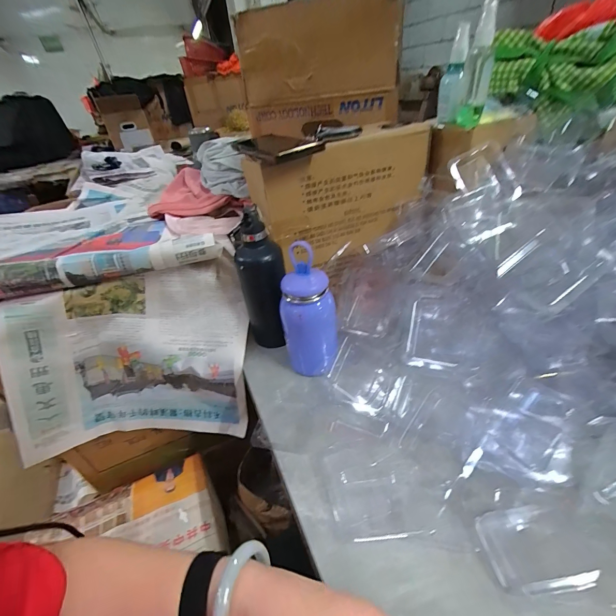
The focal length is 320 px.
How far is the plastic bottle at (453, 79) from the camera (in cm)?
48.3
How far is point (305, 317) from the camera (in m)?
0.405
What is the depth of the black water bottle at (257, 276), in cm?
49.4
